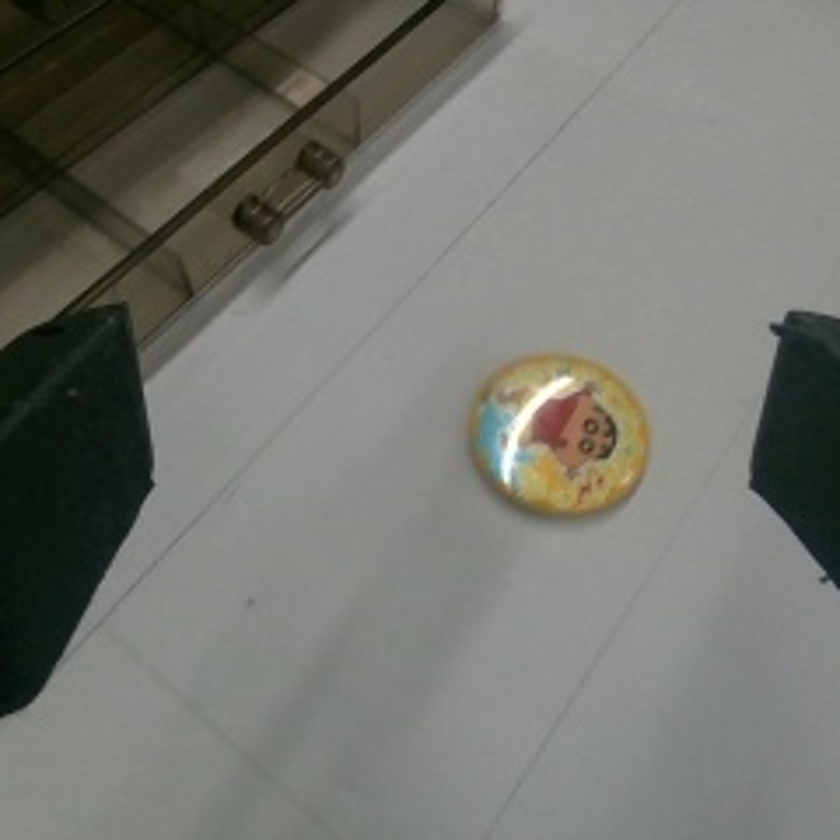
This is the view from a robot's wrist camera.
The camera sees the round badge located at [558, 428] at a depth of 18.5 centimeters.
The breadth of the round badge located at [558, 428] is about 4.3 centimeters.
